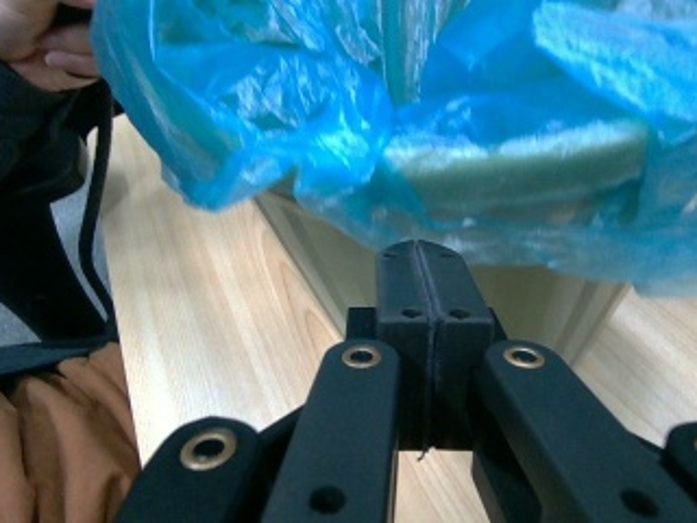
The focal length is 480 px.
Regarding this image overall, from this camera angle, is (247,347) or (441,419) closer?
(441,419)

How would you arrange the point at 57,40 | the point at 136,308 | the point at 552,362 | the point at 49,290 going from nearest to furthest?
the point at 552,362, the point at 57,40, the point at 136,308, the point at 49,290

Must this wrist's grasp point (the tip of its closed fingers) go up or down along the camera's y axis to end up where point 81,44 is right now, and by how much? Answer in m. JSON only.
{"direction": "up", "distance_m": 0.135}

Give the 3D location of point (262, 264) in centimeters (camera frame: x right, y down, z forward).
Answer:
(-6.4, 0.2, 35.9)

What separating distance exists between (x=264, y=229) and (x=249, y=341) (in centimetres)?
10.1

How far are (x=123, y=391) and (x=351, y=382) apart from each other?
13.76 inches

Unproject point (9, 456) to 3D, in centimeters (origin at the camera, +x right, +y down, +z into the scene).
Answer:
(-20.0, 11.6, 28.7)

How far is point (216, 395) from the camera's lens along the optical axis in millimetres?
297

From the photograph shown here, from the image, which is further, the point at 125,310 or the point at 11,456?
the point at 125,310

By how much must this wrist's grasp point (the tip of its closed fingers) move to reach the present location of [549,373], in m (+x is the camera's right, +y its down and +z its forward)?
(0.016, 0.010, -0.045)

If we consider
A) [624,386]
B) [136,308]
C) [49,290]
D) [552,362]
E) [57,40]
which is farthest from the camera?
[49,290]

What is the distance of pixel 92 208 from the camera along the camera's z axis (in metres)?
0.45

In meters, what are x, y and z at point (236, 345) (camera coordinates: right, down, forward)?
(-0.074, 0.056, 0.317)

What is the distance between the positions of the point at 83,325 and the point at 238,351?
12.62 inches

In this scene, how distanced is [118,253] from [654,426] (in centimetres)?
39.7

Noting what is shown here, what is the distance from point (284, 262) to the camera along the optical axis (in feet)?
1.16

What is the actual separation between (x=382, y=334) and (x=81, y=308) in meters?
0.54

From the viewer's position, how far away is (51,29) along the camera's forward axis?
0.924 feet

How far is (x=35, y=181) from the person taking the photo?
387 millimetres

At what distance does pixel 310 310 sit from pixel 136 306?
0.14 metres

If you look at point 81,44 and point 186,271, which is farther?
point 186,271

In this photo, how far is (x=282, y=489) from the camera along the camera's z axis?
4.9 cm

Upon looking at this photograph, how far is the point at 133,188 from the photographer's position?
0.46 m

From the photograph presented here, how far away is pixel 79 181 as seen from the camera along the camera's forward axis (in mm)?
405

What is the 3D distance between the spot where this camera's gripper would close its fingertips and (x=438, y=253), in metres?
0.01

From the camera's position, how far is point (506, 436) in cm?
6.3

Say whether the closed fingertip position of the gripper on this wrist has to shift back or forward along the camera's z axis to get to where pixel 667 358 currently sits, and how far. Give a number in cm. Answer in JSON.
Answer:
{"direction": "forward", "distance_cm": 14.1}
